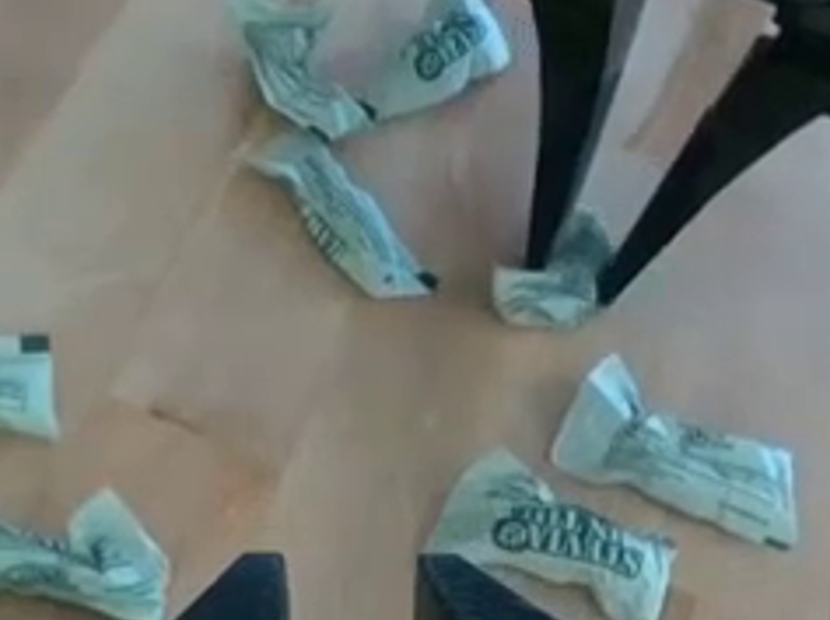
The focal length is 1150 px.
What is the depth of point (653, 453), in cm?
26.7
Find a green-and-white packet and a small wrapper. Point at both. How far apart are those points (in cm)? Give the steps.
Green-and-white packet: at (348, 222), depth ≈ 28.3 cm
Small wrapper: at (719, 478), depth ≈ 26.6 cm
Offset across the image ≈ 10.6 cm
Depth offset = 28.3 − 26.6 = 1.7 cm
Distance = √(offset across the image² + depth offset²) = √(10.6² + 1.7²) = 10.7 cm
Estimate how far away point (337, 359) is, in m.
0.27
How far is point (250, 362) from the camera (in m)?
0.27
